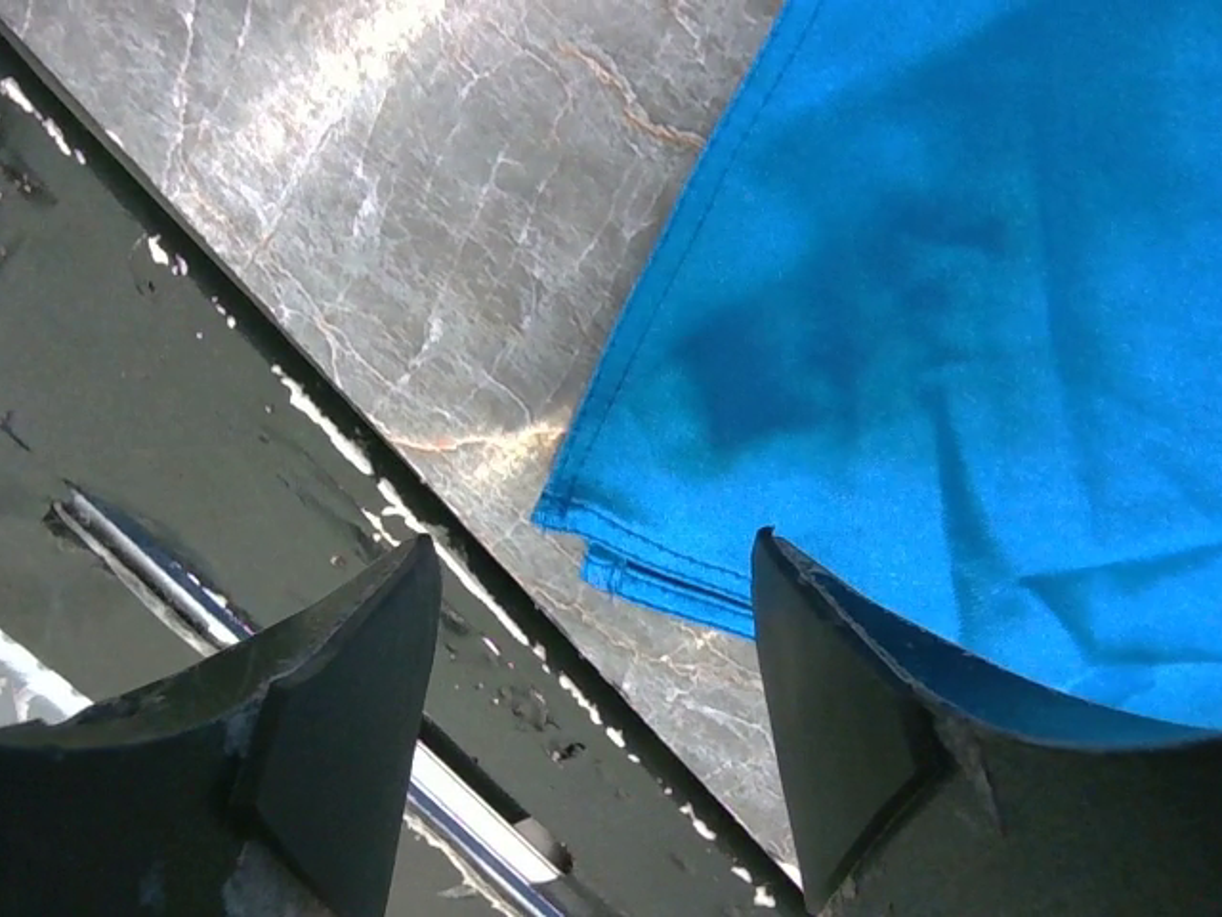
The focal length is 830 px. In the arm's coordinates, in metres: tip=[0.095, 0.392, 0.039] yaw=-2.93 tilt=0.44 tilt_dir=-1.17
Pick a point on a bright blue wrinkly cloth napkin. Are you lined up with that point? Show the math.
Bright blue wrinkly cloth napkin: at (1009, 354)
Spot straight below the gripper: (608, 477)
Error right in the picture: about 0.077 m
Error up in the picture: about 0.030 m
Picture right, in the arm's axes = (cos(yaw), sin(yaw)) = (cos(-2.93), sin(-2.93)) = (-0.978, -0.210)
Picture up, in the arm's axes = (-sin(yaw), cos(yaw)) = (0.210, -0.978)
Move = error right * picture right + error up * picture up = 0.077 * (-0.978, -0.210) + 0.030 * (0.210, -0.978) = (-0.069, -0.046) m
New position = tip + move = (0.095, 0.392) + (-0.069, -0.046) = (0.026, 0.346) m
Distance to move = sqrt((-0.069)^2 + (-0.046)^2) = 0.083 m
Lined up (within 0.02 m)? 0.083 >= 0.02, so no
